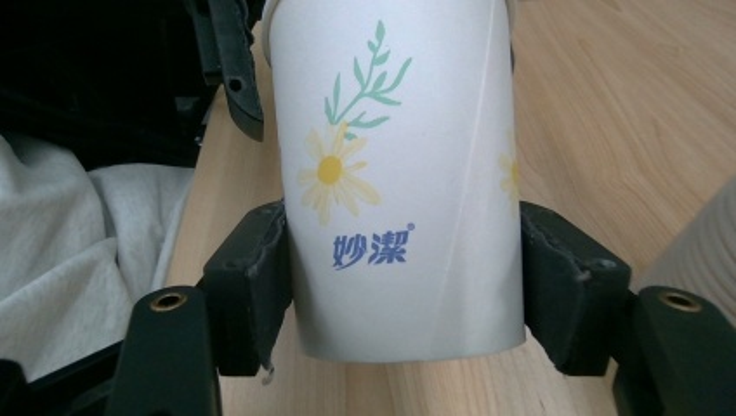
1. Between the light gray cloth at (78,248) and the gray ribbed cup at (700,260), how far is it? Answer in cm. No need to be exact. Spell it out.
thirty-four centimetres
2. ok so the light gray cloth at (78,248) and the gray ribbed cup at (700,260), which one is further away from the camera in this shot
the light gray cloth
